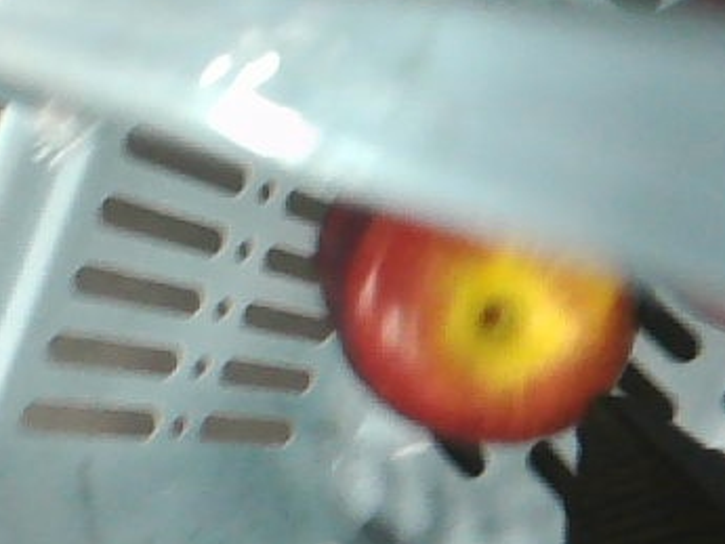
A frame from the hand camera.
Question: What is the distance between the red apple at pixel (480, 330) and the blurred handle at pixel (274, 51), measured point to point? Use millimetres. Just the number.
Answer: 154

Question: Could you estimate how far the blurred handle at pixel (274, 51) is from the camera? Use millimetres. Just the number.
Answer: 88

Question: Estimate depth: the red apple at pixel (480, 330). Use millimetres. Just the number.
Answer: 235

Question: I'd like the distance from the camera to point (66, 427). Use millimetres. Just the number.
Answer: 236

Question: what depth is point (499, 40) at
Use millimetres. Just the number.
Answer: 81

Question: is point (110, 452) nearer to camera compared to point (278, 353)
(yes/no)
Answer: Yes.

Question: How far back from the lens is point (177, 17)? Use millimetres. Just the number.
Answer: 91

